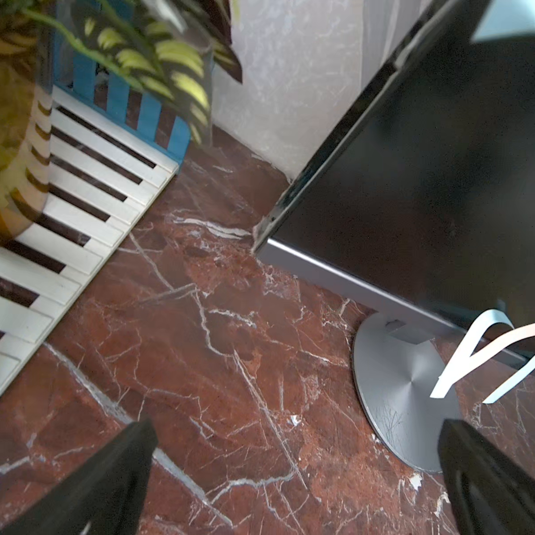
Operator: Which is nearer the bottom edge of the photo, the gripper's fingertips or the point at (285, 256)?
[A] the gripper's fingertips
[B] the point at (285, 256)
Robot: [A] the gripper's fingertips
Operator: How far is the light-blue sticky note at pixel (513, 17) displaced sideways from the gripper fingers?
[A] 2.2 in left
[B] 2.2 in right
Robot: [B] 2.2 in right
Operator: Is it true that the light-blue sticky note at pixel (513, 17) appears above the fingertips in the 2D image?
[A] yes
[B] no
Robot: [A] yes
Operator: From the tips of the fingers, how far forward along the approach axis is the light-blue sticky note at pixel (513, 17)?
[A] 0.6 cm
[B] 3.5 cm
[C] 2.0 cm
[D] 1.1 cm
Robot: [B] 3.5 cm
